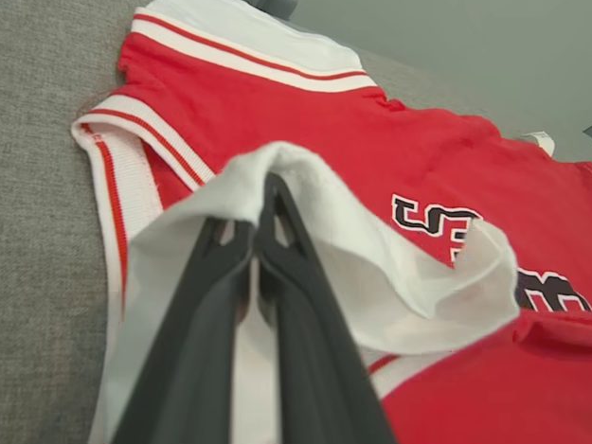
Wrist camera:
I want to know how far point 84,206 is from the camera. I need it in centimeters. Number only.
14.3
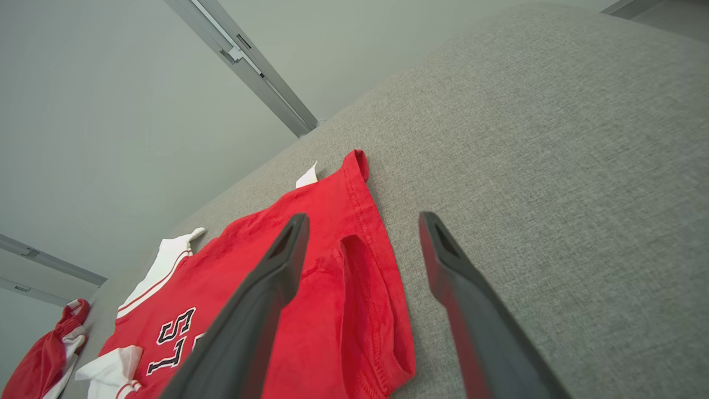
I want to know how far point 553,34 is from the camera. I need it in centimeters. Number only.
26.1
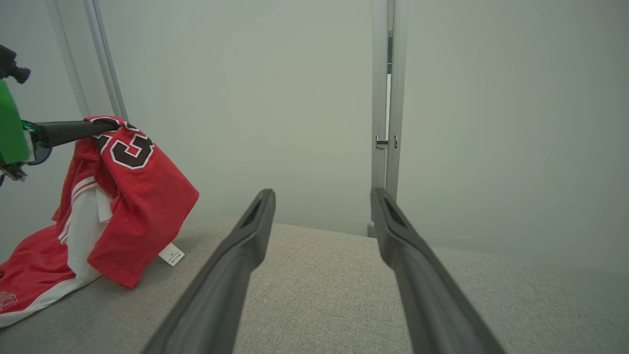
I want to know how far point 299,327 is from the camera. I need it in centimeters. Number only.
26.4
